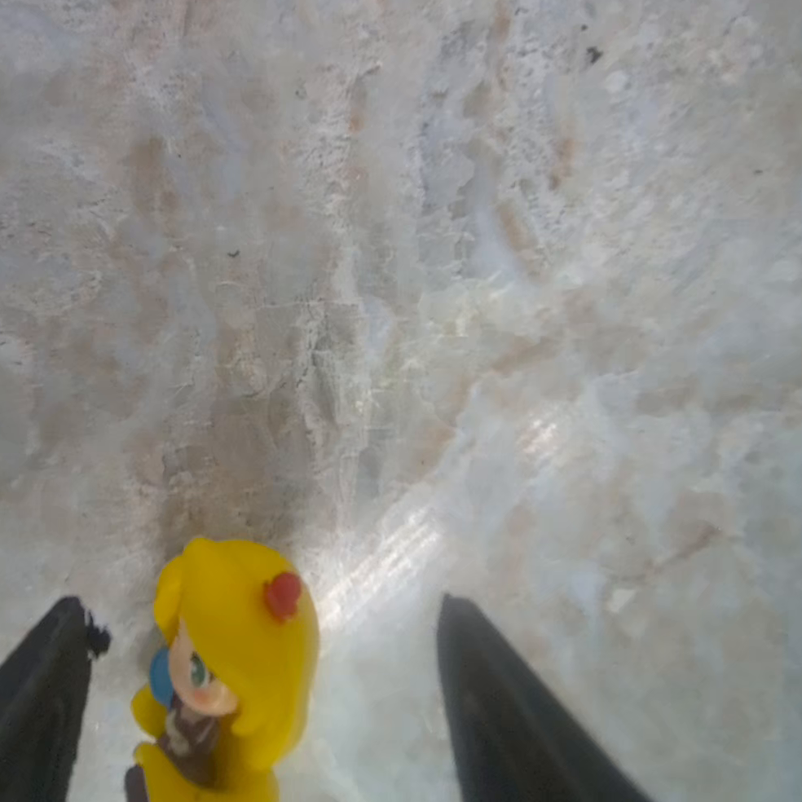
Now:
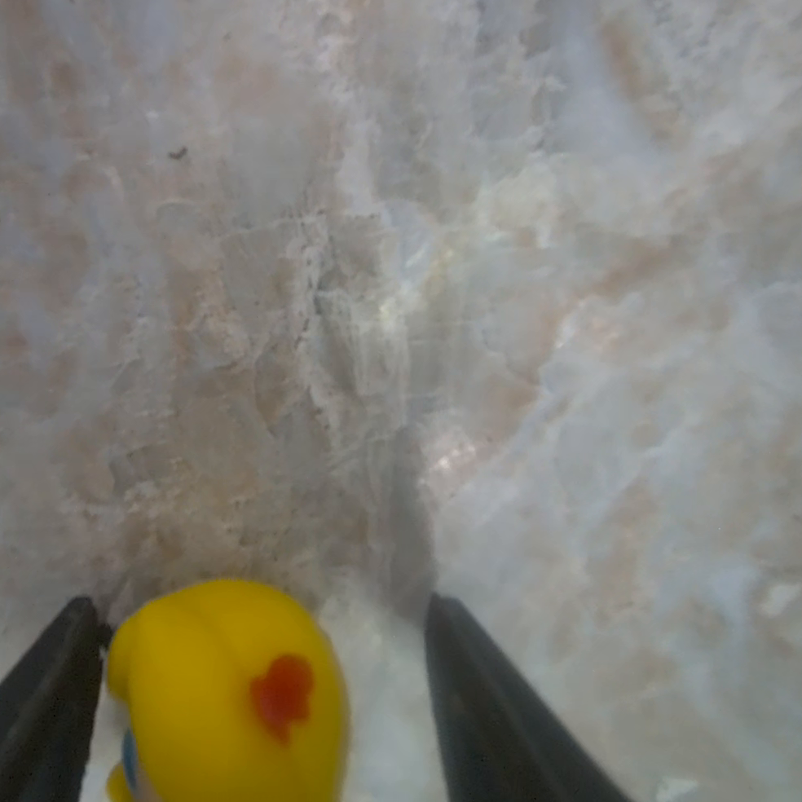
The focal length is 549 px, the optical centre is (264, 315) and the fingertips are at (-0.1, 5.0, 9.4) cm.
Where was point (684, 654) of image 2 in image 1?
[555, 638]
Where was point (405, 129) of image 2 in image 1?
[376, 254]
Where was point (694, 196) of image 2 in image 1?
[554, 313]
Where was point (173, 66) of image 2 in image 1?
[236, 201]
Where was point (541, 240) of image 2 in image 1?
[459, 332]
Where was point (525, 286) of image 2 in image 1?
[448, 360]
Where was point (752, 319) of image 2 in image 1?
[593, 397]
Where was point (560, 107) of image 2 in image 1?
[472, 251]
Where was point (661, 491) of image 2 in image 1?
[537, 511]
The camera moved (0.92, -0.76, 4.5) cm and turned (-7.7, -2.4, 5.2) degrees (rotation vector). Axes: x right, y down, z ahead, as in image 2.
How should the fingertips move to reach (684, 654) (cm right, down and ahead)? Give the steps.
In image 1: (555, 638)
Lens distortion: small
With the camera's turn undone = (555, 638) rotated by (7.7, 2.4, -5.2) degrees = (589, 525)
Shift in y = 525 − 654 = -129 px
Pixels from centre = 525 − 315 = 210 px
Depth = (focal length × move down − pixels from centre × move ahead) / shift = (549 × (-0.76) − 210 × 4.5) / (-129) = (-417.24 − 945) / (-129) = -1362.24 / (-129) = 10.6 cm
Right of the camera ≈ 8.2 cm
Down from the camera ≈ 6.2 cm
Offset = (right, down, depth) − fingertips = (8.2, 6.2, 10.6) − (-0.1, 5.0, 9.4) = (8.3, 1.2, 1.2) cm
Between the fingers? no
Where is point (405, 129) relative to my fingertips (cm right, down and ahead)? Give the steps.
In image 1: (376, 254)
Lens distortion: small, but non-square pixels can throw off triangulation
Depth by eye ≈ 8.3 cm
Right of the camera ≈ 2.1 cm
Down from the camera ≈ -2.6 cm
Offset = (right, down, depth) − fingertips = (2.1, -2.6, 8.3) − (-0.1, 5.0, 9.4) = (2.2, -7.6, -1.1) cm
Between the fingers? no
